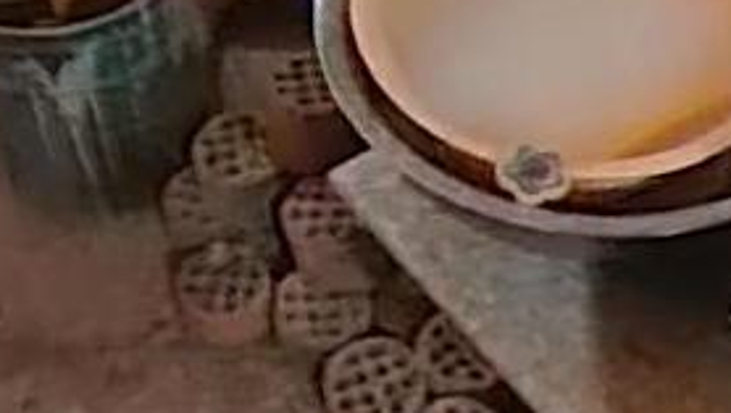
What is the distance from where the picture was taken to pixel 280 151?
1.63 meters

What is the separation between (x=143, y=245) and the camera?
1.71 meters

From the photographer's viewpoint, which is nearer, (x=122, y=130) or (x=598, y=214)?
(x=598, y=214)

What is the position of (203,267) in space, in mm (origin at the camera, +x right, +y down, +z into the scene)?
(-167, 62, 1673)

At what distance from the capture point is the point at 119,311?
1.71 metres

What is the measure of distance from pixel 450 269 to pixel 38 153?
2.857ft

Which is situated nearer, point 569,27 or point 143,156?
point 569,27

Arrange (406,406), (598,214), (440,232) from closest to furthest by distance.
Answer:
(598,214) → (440,232) → (406,406)

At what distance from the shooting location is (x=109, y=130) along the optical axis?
1706 mm

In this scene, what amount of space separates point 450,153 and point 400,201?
0.10 meters

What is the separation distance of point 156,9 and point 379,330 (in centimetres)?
39.8

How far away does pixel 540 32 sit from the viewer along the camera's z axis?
1.02m

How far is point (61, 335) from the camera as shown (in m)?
1.71

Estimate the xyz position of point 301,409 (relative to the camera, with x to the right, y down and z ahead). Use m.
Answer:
(-0.064, 0.202, 1.622)

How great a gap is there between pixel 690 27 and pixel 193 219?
791mm

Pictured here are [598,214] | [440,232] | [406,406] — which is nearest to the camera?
[598,214]

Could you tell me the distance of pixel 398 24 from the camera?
1.03 metres

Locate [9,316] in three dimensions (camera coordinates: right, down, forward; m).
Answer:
(-0.378, 0.117, 1.725)

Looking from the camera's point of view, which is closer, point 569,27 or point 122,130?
point 569,27

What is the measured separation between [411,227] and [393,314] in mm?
607

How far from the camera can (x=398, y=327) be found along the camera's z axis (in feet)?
5.21

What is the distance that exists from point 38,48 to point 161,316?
0.31 meters

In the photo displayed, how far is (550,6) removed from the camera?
3.337 ft
